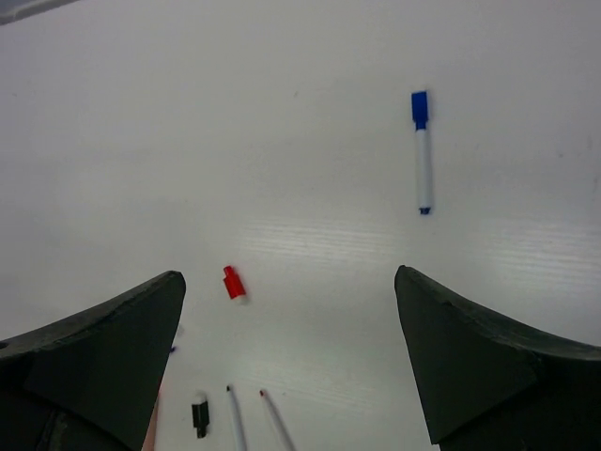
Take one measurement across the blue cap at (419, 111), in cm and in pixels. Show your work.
Actual size ≈ 3.1 cm
Edges: (418, 92), (421, 129)
Size in the image = √((421 - 418)² + (129 - 92)²) = 37 px
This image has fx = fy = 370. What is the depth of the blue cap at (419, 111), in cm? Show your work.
Depth = focal length × actual size / size in the image = 370 × 3.1 / 37 = 31.0 cm
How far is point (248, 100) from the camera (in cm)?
39.9
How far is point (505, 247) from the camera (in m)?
0.28
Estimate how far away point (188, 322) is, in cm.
40.1
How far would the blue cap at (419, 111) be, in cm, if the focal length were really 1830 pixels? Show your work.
Depth = focal length × actual size / size in the image = 1830 × 3.1 / 37 = 153.3 cm
